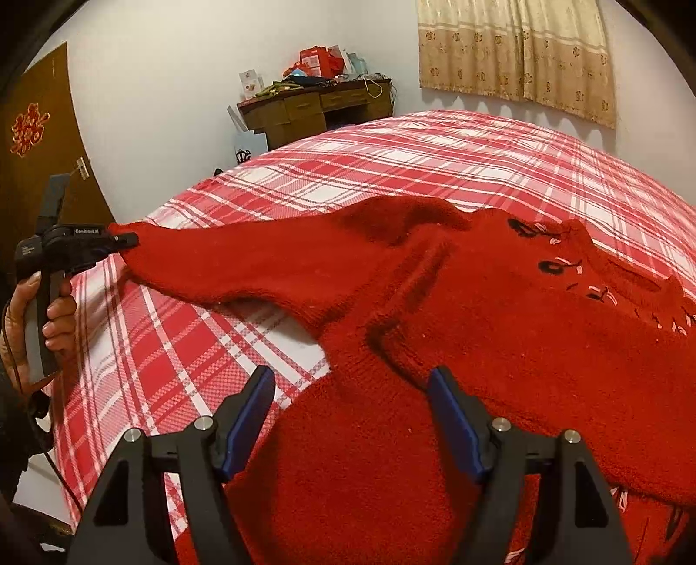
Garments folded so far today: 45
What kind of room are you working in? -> A bedroom
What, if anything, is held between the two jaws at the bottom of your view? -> Nothing; they look open
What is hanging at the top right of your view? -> It is a beige patterned curtain.
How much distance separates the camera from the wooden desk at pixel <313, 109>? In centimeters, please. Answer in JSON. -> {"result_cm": 139.4}
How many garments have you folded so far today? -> I have folded 45 garments so far today.
